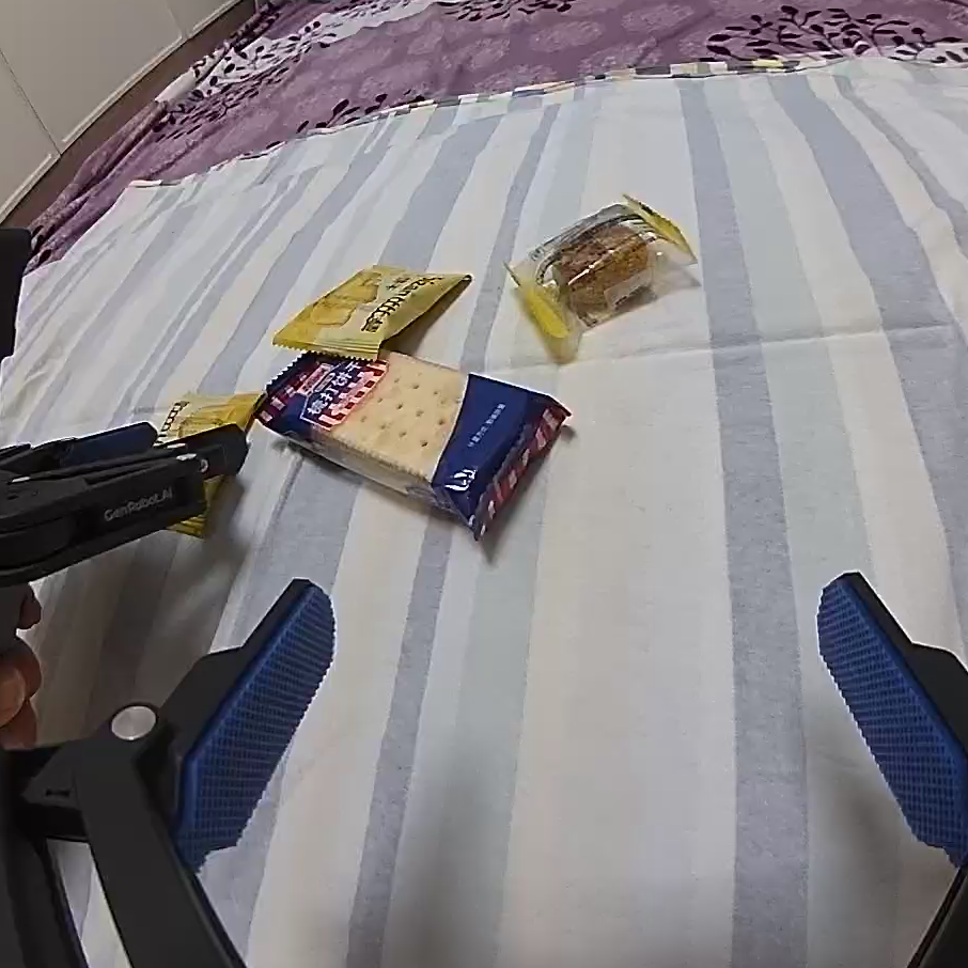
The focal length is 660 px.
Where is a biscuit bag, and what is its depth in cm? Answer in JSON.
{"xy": [610, 258], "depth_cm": 24.3}
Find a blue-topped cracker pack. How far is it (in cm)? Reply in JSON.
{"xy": [445, 436], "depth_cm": 20.8}
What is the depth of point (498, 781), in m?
0.149
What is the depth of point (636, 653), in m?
0.166
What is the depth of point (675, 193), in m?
0.310
